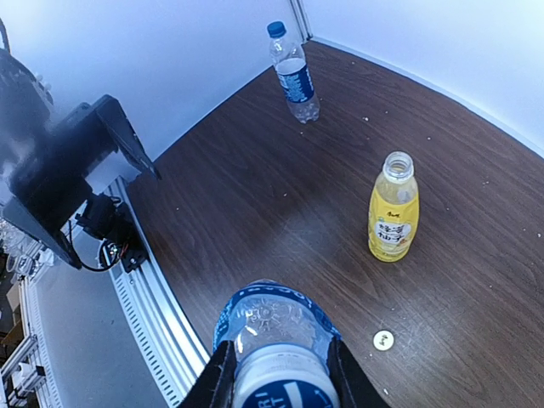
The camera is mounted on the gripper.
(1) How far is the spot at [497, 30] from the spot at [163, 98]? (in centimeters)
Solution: Roughly 77.0 cm.
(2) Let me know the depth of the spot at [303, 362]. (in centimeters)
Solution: Roughly 7.3 cm.
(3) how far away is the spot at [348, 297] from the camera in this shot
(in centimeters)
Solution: Roughly 41.6 cm.
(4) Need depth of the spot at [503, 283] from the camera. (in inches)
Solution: Roughly 13.3 in.
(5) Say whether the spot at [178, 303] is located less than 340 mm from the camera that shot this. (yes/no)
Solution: No.
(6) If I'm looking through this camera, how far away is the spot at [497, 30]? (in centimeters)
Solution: Roughly 33.9 cm.
